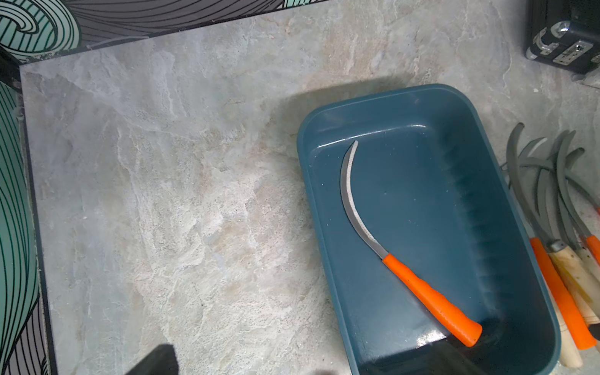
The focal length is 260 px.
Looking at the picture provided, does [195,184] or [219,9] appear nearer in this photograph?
[195,184]

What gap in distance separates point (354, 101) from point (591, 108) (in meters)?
0.430

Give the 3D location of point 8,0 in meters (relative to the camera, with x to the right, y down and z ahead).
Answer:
(-0.377, -0.226, 0.352)

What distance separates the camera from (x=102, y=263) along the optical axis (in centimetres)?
33.3

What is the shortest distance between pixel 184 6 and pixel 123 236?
1.095 ft

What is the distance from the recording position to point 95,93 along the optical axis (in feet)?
1.281

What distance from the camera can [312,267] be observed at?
343mm

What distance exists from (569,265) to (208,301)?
1.608 feet

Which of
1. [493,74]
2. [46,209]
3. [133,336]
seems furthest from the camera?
[493,74]

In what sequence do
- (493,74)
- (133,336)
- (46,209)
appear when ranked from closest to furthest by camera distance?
(133,336) → (46,209) → (493,74)

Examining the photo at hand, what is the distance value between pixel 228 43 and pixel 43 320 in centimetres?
46.1

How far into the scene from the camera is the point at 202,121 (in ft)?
1.270

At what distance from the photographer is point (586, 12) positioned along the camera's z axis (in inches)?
15.83

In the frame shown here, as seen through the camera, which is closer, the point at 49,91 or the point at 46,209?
the point at 46,209

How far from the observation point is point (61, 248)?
0.335 m

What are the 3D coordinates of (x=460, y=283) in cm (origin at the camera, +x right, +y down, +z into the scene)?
(22.2, 12.5, 34.6)

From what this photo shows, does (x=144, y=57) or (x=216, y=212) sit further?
(x=144, y=57)

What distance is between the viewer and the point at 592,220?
0.385 meters

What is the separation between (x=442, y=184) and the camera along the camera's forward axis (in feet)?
1.255

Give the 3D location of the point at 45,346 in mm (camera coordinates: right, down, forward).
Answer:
(-347, 204, 339)

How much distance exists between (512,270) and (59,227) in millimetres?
592

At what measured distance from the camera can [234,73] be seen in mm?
409
